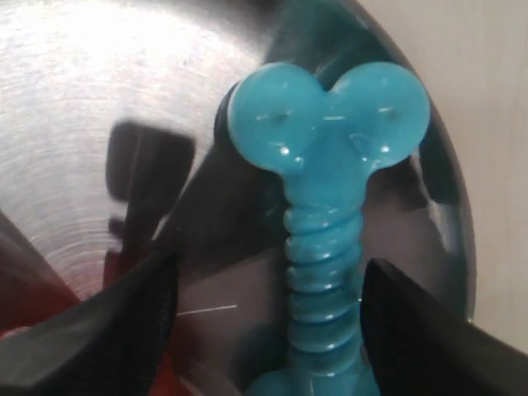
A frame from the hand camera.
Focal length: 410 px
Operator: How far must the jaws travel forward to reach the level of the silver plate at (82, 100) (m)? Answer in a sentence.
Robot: To be level with the silver plate at (82, 100), the gripper must still advance 0.025 meters.
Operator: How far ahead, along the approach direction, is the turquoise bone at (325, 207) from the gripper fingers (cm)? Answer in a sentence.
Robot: The along-axis distance from the fingertips to the turquoise bone at (325, 207) works out to 1.1 centimeters.
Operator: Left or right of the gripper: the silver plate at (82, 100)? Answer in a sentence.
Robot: To reach the silver plate at (82, 100), the hand has to go left.
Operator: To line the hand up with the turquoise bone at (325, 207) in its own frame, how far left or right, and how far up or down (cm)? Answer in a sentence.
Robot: To line the gripper up with the turquoise bone at (325, 207) in its own frame, it should move 1.7 centimeters to the right and 2.3 centimeters up.
